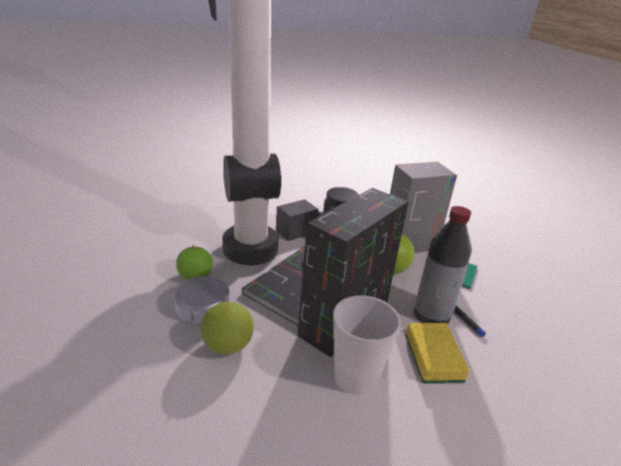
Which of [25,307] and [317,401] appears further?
[25,307]

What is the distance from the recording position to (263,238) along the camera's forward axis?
0.858 m

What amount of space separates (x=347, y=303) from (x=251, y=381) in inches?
6.60

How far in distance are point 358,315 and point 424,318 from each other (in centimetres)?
16.6

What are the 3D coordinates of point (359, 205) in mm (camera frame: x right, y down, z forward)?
(70, -39, 653)

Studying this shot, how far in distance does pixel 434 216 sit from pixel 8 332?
2.413 feet

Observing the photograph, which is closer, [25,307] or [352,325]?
[352,325]

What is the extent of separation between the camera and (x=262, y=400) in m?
0.600

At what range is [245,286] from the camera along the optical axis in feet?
2.549

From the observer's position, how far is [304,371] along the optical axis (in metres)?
0.646

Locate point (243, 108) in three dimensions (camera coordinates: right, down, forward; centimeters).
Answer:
(-10.6, -19.8, 73.3)

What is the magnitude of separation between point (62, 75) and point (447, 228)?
1805mm

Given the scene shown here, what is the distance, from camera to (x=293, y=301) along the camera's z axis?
75.1cm

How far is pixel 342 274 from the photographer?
0.594 meters

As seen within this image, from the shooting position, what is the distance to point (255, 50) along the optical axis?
69.6 centimetres

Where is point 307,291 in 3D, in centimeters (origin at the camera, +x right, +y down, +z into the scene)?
(-0.5, 8.2, 65.0)

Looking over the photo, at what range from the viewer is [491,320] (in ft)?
2.529

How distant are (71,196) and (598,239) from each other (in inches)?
46.59

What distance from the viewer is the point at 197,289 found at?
2.387 feet

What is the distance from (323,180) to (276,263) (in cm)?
39.5
